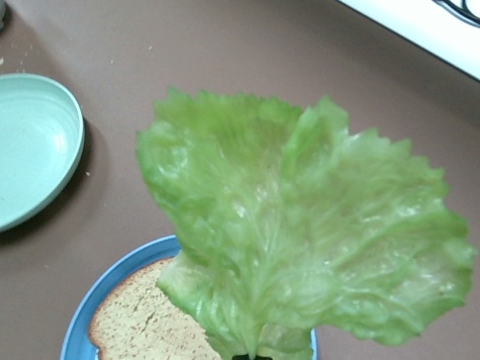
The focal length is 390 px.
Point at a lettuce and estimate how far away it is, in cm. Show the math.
Pixel: (311, 225)
Edge pixels: (169, 264), (426, 159)
Apparent span = √((426 − 169)² + (264 − 159)²) = 278 px
Real span ≈ 10.4 cm
Depth = focal length × real span / apparent span = 390 × 10.4 / 278 = 14.6 cm
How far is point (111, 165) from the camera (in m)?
0.402
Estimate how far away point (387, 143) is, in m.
0.143
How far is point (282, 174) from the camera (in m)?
0.142
